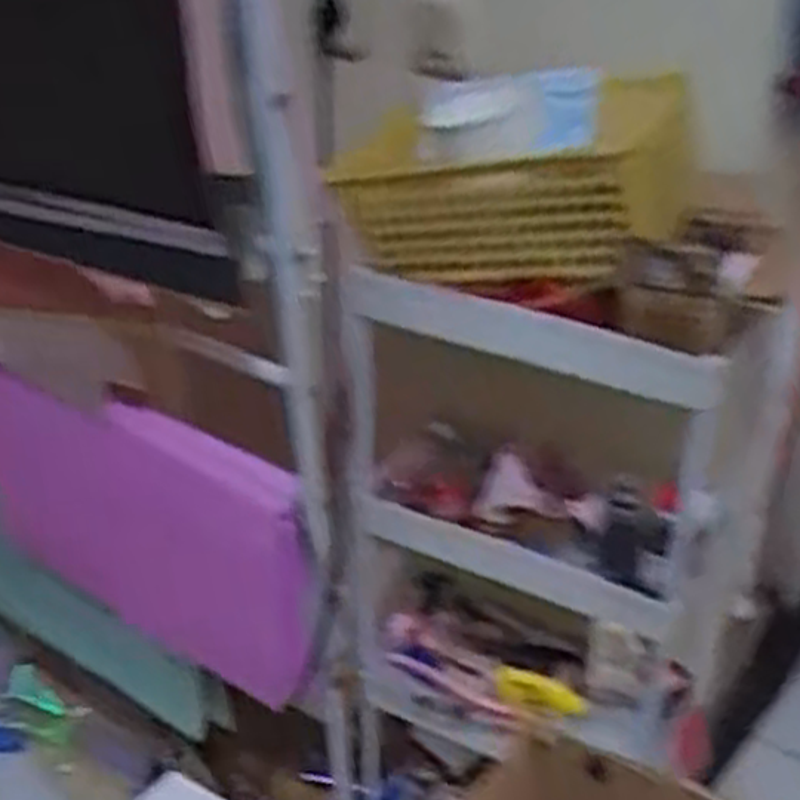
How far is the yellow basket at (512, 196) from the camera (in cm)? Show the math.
Edge pixels: (345, 220), (695, 166)
True size ~ 31.5 cm
Size in pixels = sqrt((695 - 345)**2 + (220 - 166)**2) = 354 px
Focal length ~ 1140 px
Depth = focal length * true size / size in pixels = 1140 * 31.5 / 354 = 101.4 cm
